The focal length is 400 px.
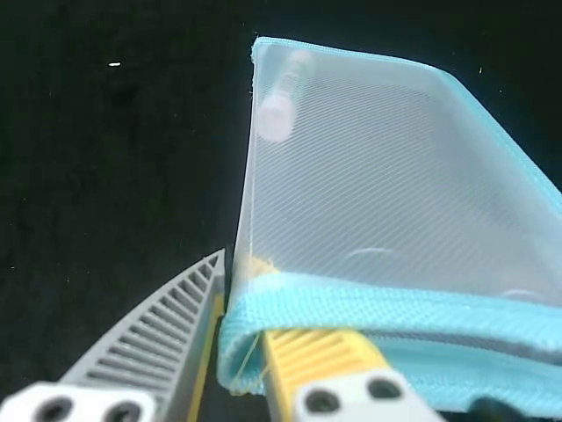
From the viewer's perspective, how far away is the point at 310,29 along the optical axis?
273 millimetres

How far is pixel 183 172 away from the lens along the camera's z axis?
26.4 cm

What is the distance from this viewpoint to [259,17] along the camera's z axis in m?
0.273

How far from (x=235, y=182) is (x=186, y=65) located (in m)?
0.086

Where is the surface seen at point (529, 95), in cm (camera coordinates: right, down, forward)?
(17.5, -7.5, 27.2)

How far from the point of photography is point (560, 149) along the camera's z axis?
269mm

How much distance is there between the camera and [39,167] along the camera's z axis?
26.3cm

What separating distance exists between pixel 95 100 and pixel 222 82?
0.085 metres

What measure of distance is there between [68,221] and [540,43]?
0.340 metres

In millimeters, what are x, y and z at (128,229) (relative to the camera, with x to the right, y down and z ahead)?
(-93, 16, 261)

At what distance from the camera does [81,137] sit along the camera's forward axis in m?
0.265

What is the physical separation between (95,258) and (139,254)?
1.10 inches

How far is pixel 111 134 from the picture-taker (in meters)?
0.265

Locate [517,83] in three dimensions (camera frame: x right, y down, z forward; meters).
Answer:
(0.167, -0.083, 0.272)

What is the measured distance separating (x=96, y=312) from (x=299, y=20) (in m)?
0.235

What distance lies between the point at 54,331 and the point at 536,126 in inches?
13.52

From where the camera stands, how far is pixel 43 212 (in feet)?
0.856

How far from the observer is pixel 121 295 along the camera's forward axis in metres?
0.258
